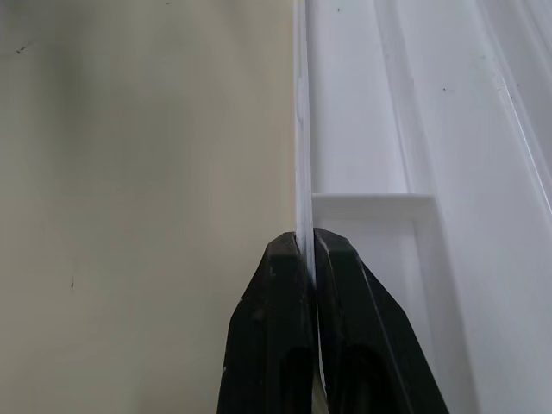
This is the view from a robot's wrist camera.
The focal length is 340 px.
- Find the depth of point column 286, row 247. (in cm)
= 7.8
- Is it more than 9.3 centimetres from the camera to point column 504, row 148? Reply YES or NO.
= YES.
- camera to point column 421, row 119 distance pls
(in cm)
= 13.5
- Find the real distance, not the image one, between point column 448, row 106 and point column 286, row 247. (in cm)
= 10.2
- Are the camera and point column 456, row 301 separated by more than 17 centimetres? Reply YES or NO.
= NO.
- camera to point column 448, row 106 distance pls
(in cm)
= 13.6
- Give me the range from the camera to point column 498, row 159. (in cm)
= 12.5
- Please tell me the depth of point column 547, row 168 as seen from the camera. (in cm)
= 12.0
